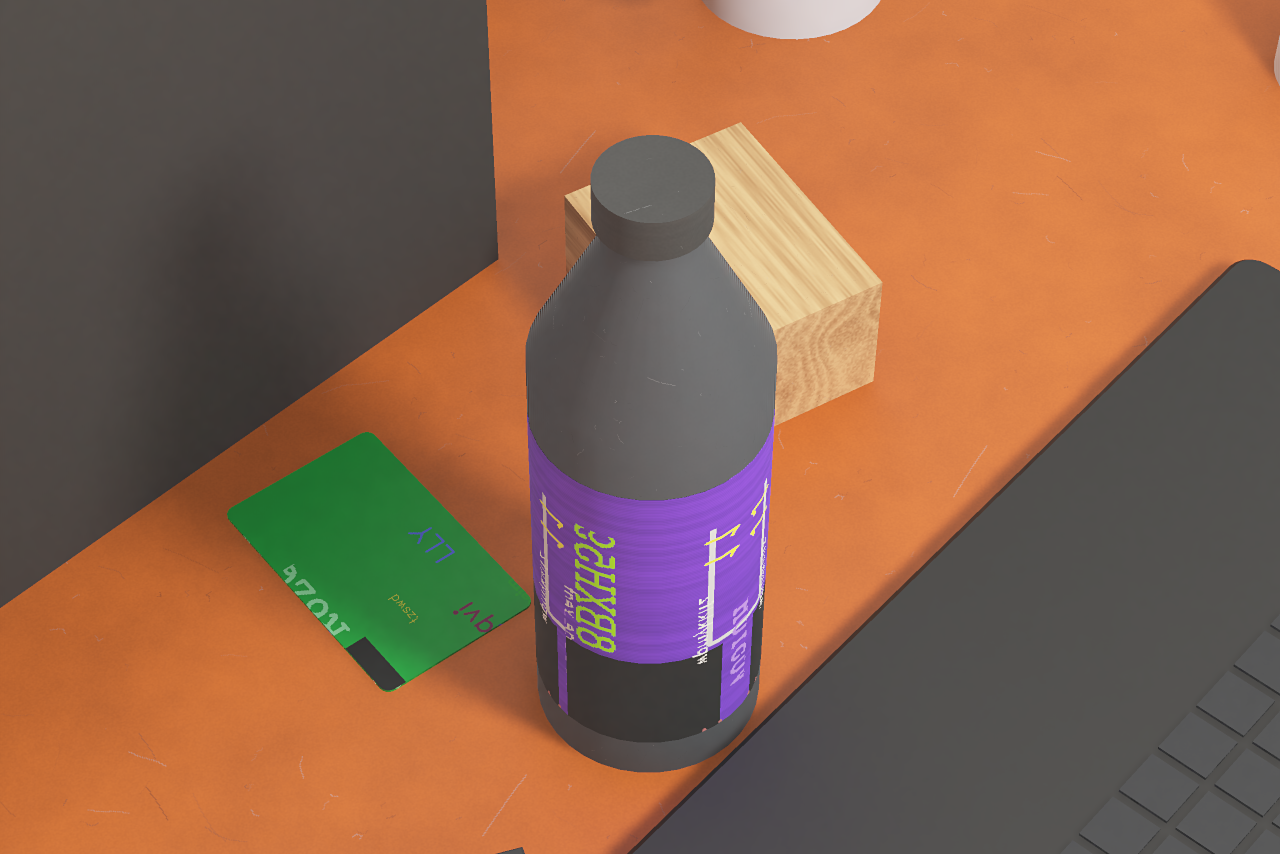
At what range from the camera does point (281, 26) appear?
33.33 inches

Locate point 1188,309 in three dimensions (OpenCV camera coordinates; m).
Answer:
(0.174, -0.037, 0.966)

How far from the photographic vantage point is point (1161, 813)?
2.759 ft

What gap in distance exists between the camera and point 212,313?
0.897 m

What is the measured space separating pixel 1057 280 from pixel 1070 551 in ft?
0.401

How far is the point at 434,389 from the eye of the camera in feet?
3.145

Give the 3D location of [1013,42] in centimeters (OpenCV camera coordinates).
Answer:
(13.1, -13.4, 106.4)

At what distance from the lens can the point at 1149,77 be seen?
1.053 metres

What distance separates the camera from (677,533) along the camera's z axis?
783 mm

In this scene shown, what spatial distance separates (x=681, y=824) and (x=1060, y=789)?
10.6cm

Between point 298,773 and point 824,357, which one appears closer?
point 298,773

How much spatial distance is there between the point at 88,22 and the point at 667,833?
26.8cm

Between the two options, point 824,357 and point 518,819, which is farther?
point 824,357

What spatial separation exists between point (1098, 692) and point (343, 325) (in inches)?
10.28

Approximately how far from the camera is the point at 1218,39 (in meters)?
1.066

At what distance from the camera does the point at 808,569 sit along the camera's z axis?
0.912 m
